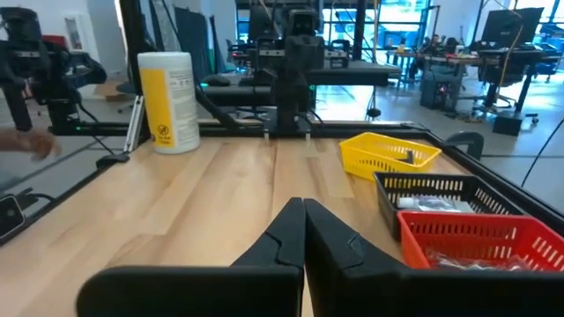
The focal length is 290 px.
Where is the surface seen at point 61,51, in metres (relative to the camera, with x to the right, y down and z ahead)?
(-0.539, -0.272, 0.701)

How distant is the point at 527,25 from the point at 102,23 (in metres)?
5.51

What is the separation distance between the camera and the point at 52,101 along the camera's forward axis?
0.71 metres

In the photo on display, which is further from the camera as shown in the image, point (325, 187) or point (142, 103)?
point (142, 103)

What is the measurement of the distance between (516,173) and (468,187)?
2.77 meters

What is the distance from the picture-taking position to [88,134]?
761 millimetres

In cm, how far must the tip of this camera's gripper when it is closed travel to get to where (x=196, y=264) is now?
25.9

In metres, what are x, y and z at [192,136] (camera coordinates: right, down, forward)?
(-0.198, -0.058, 0.650)

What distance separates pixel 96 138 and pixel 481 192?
2.790 ft

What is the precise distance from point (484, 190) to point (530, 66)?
4384 mm

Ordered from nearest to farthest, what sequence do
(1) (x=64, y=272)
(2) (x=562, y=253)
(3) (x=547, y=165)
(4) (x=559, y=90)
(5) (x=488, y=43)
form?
(2) (x=562, y=253) → (1) (x=64, y=272) → (3) (x=547, y=165) → (5) (x=488, y=43) → (4) (x=559, y=90)

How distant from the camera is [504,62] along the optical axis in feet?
11.56

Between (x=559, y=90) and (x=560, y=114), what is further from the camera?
(x=559, y=90)

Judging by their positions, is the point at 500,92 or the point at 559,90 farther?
the point at 559,90

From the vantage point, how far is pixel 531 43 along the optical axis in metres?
3.51

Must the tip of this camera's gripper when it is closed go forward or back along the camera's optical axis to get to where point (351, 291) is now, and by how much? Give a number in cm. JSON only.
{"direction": "back", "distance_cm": 5.3}

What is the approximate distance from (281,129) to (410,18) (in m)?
4.83

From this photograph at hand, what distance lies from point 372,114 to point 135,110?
1.03m

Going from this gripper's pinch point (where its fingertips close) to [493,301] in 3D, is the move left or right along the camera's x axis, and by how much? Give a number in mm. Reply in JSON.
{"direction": "right", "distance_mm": 17}

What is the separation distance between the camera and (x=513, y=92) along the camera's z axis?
13.192 feet

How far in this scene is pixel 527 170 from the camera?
8.417 feet

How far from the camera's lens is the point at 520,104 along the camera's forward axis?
12.277 feet

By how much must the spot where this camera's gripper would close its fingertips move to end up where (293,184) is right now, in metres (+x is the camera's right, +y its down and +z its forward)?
(0.013, 0.022, 0.399)

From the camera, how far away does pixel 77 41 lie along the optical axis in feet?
12.08

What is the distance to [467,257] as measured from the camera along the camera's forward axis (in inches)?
12.94

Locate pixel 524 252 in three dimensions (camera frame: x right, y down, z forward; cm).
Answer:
(26.8, 9.9, 31.0)

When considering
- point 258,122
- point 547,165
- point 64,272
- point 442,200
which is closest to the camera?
point 64,272
